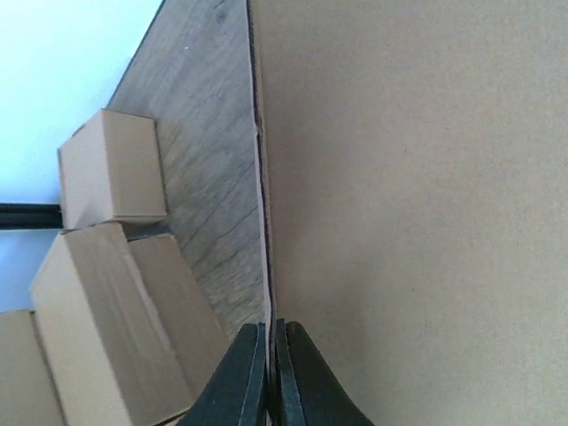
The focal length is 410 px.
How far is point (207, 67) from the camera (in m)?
0.393
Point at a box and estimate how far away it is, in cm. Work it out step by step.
Position in the image: (110, 159)
Edge pixels: (106, 110), (114, 220)
Size in the image = √((114 - 106)² + (220 - 110)²) = 110 px
True size ≈ 11.0 cm
Distance = focal length × true size / size in the image = 410 × 11.0 / 110 = 41.0 cm
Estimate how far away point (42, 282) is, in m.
0.378
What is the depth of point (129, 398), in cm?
28.6
